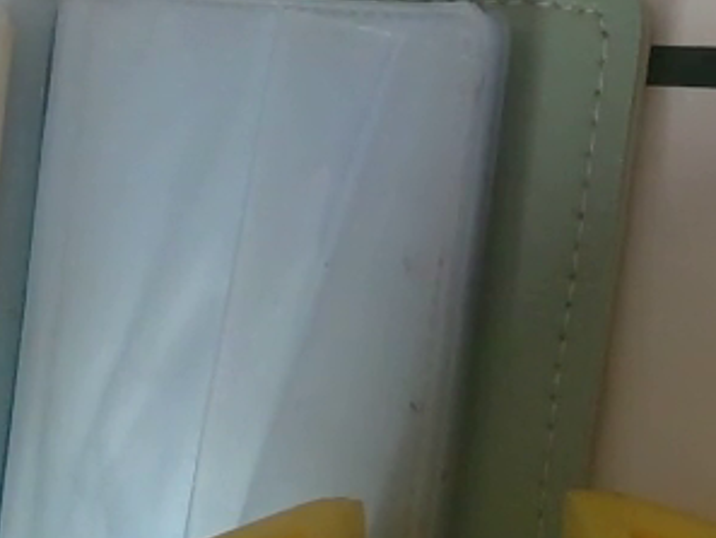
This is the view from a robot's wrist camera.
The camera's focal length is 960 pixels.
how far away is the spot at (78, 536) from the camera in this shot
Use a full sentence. Measured from the camera, the spot at (78, 536) is 12.0 cm away.
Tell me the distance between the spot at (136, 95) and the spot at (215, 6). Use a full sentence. As the crow flies, the spot at (136, 95) to the spot at (215, 6) is 1.5 cm.
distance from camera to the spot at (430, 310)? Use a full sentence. Measured from the camera, the spot at (430, 310) is 9.2 cm away.
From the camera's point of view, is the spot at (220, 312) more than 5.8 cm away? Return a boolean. true
